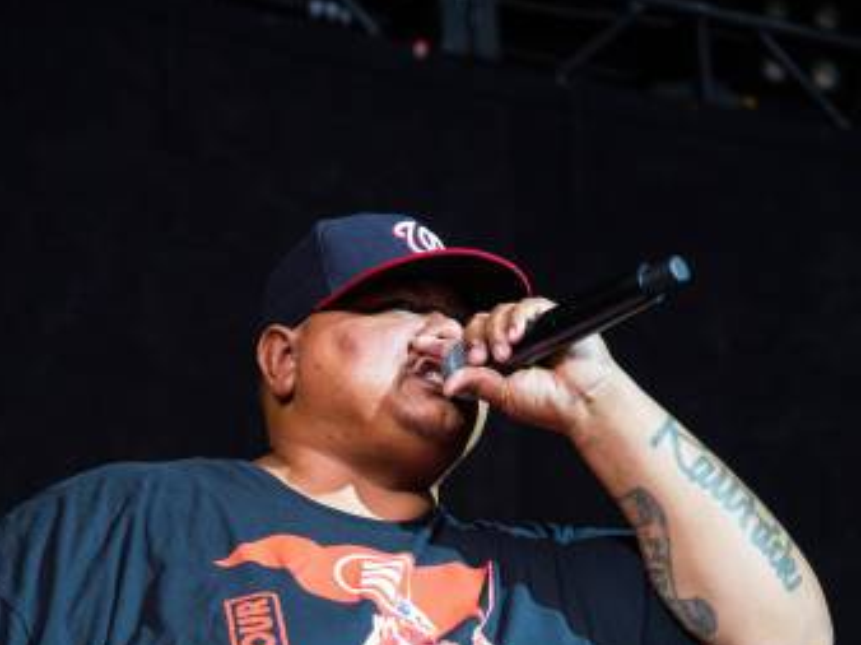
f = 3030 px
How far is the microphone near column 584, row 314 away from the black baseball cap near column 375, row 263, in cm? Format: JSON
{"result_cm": 35.5}
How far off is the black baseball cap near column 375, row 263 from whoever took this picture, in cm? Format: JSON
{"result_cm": 300.7}
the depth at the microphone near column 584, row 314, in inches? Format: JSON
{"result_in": 107.0}
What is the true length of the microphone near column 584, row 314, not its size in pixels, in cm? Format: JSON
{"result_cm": 23.9}
